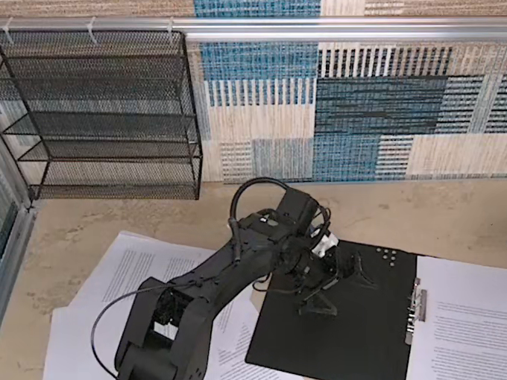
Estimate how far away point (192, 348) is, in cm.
62.0
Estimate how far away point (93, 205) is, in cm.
122.4
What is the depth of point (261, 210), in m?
0.88
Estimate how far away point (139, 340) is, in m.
0.64
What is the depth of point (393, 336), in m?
1.00
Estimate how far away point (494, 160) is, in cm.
124.1
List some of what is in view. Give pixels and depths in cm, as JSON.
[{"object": "black wire mesh file rack", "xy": [84, 112], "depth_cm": 112.1}]
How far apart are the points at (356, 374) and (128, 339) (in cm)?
44.3
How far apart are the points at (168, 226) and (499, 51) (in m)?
0.72
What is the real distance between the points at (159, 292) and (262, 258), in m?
0.17
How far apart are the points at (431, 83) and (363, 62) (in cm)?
14.7
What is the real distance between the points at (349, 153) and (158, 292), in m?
0.69
